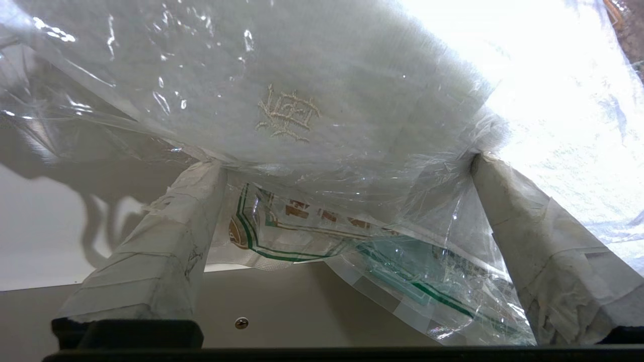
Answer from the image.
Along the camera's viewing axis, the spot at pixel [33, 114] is 13.6 cm out.
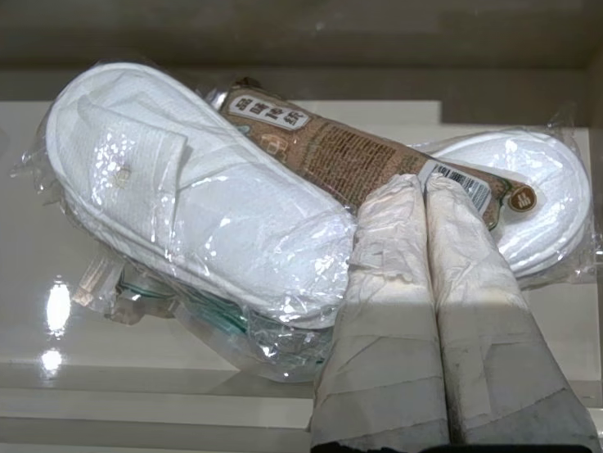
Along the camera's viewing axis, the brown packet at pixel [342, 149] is 36.5 cm out.
